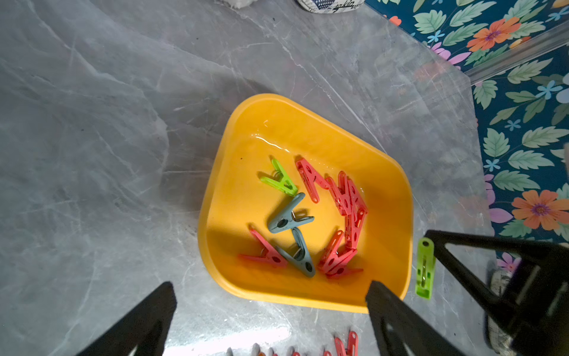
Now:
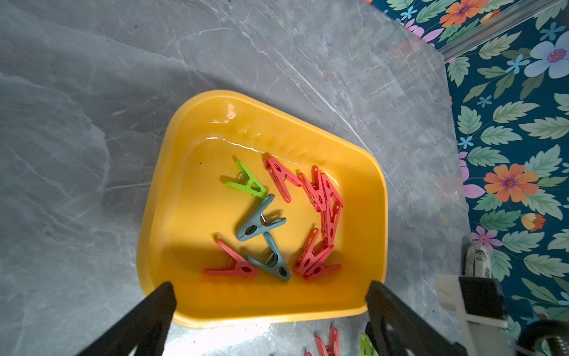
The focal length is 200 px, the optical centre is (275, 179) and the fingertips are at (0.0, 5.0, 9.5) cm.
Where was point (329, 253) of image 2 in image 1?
[352, 256]
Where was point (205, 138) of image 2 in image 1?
[248, 136]
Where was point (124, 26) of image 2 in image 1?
[189, 37]
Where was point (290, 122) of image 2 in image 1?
[328, 127]
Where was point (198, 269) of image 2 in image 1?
[234, 253]
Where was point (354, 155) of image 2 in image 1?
[383, 163]
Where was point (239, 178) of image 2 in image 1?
[274, 175]
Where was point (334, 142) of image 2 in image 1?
[365, 149]
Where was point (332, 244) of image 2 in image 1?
[355, 248]
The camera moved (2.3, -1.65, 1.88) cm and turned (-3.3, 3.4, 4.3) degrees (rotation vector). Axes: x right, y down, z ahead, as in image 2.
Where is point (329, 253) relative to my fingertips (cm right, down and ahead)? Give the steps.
In image 1: (352, 256)
Lens distortion: small
Corrected for the turn = (352, 256) rotated by (3.3, -3.4, -4.3) degrees = (342, 236)
Disparity in y = 236 - 253 = -17 px
Pixels from centre = 236 - 179 = 57 px
Depth = (focal length * move down - pixels from centre * move ahead) / disparity = (200 * (-1.65) - 57 * 1.88) / (-17) = (-330 - 107.16) / (-17) = -437.16 / (-17) = 25.7 cm
Right of the camera ~ 7.0 cm
Down from the camera ~ 9.0 cm
Offset = (right, down, depth) - fingertips = (7.0, 9.0, 25.7) - (0.0, 5.0, 9.5) = (7.0, 4.0, 16.2) cm
Between the fingers? no
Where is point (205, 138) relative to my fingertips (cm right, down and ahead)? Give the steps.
In image 1: (248, 136)
Lens distortion: small
Corrected for the turn = (248, 136) rotated by (3.3, -3.4, -4.3) degrees = (232, 126)
Disparity in x = 232 - 205 = 27 px
Pixels from centre = 232 - 275 = -43 px
Depth = (focal length * move right - pixels from centre * move ahead) / disparity = (200 * 2.3 - (-43) * 1.88) / 27 = (460 - (-80.84)) / 27 = 540.84 / 27 = 20.0 cm
Right of the camera ~ -7.0 cm
Down from the camera ~ -3.8 cm
Offset = (right, down, depth) - fingertips = (-7.0, -3.8, 20.0) - (0.0, 5.0, 9.5) = (-7.0, -8.8, 10.5) cm
Between the fingers? no
